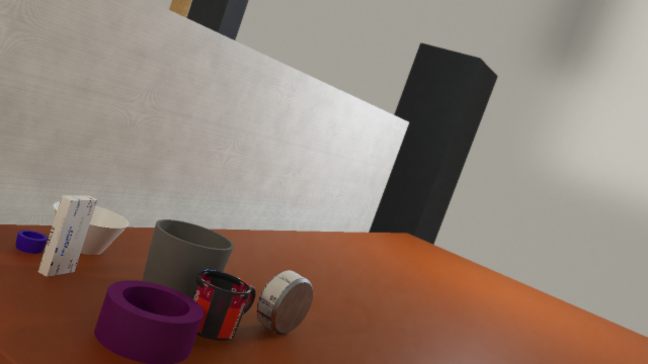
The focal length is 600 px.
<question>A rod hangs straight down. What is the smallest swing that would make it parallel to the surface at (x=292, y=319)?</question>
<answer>about 0 degrees</answer>
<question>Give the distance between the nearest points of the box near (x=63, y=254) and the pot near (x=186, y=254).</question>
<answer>about 8 centimetres</answer>
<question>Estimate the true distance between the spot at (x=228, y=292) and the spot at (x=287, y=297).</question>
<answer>about 10 centimetres</answer>
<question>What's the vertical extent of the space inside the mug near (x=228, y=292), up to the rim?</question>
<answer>about 6 centimetres</answer>
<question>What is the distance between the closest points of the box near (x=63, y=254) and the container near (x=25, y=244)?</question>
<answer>about 5 centimetres</answer>
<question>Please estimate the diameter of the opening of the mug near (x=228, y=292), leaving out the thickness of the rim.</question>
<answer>about 7 centimetres</answer>
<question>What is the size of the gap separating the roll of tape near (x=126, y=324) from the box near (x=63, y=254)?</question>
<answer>about 12 centimetres</answer>
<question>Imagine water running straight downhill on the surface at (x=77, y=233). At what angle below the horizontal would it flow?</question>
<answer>about 90 degrees</answer>
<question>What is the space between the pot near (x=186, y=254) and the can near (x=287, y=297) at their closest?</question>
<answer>about 6 centimetres</answer>
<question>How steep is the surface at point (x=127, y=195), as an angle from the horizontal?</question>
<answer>about 90 degrees</answer>
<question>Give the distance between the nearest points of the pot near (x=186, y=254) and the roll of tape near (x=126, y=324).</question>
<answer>about 6 centimetres</answer>
